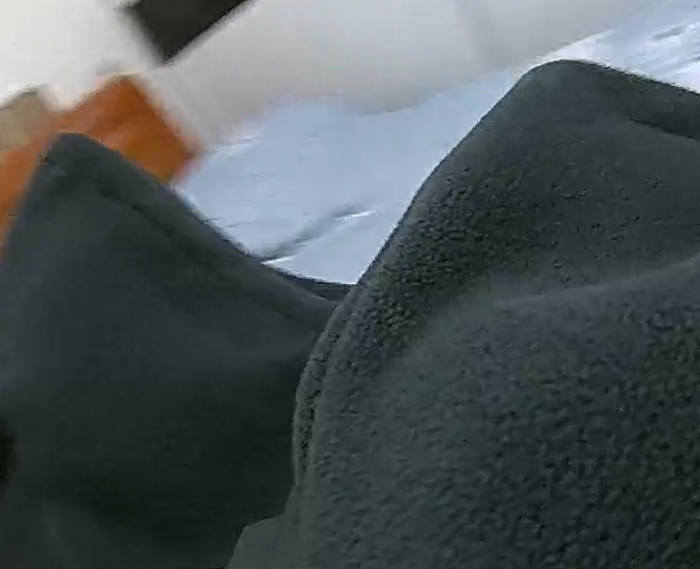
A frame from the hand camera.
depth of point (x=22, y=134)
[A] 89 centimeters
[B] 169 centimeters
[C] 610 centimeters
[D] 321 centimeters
[B] 169 centimeters
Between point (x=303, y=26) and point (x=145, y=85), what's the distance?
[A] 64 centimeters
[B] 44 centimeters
[A] 64 centimeters
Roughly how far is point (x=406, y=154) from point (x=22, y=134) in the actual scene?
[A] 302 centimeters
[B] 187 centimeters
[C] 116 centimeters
[C] 116 centimeters
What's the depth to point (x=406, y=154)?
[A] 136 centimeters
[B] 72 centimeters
[A] 136 centimeters
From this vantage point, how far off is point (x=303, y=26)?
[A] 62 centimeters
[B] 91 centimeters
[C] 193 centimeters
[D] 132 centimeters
[C] 193 centimeters
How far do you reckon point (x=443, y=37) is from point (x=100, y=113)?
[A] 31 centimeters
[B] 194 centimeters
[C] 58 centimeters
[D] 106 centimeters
[D] 106 centimeters
